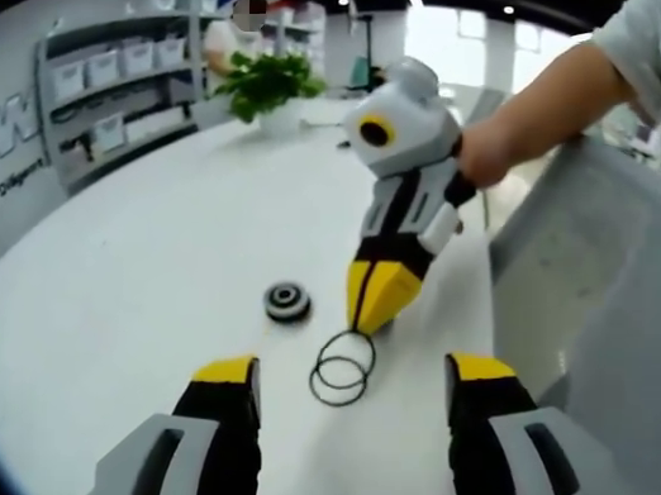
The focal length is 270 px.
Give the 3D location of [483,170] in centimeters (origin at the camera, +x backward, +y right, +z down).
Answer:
(-19.8, 13.1, -6.6)

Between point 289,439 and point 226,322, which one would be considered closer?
point 289,439

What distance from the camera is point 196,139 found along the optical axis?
3.215 feet

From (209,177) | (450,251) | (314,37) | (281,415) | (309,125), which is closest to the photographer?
(281,415)

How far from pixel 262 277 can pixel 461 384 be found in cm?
24.2

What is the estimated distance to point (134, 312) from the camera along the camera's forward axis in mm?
243

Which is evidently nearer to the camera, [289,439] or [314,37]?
[289,439]

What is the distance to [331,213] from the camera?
0.393 m

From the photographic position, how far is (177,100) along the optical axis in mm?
2217

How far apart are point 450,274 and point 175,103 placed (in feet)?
10.026

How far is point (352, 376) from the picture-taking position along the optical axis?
0.191 m

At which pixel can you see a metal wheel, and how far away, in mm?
(288, 299), 234 mm

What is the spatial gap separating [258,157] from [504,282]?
2.014 feet

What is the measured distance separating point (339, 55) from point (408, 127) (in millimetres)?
5155

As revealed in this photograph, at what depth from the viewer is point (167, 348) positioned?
0.685 ft

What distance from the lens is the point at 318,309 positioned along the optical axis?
249 mm

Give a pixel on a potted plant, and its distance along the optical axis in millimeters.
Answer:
(269, 80), 674 millimeters

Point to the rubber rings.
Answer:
(345, 370)

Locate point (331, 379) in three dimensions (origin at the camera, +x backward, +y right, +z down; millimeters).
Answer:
(-189, -1, 101)

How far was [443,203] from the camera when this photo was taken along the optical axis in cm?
15.8

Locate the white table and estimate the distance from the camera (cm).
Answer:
(125,253), 33.7 cm
